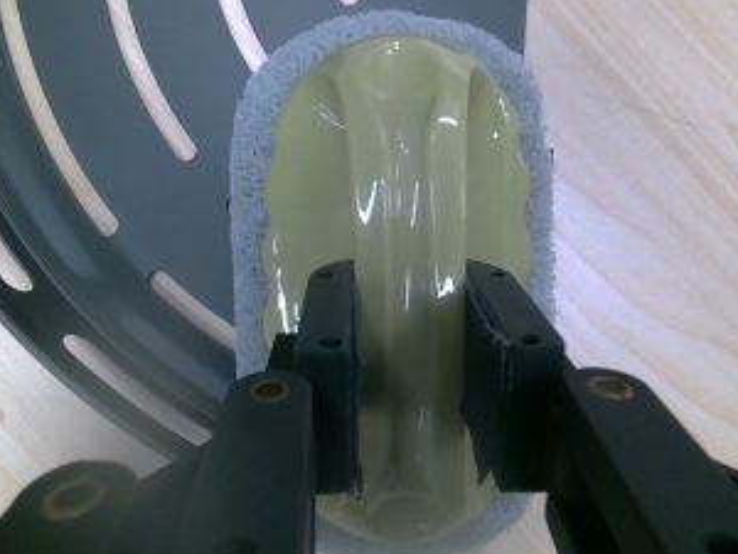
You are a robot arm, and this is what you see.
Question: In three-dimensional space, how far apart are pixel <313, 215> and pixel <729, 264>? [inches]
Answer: 6.4 inches.

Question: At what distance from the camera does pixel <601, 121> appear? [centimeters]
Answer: 18.9 centimeters.

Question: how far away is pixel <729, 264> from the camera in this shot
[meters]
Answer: 0.192 meters.

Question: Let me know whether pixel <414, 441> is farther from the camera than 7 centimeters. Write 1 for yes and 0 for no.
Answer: 1

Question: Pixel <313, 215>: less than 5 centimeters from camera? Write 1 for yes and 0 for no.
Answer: 0

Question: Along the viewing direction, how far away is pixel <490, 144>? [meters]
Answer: 0.113 meters.

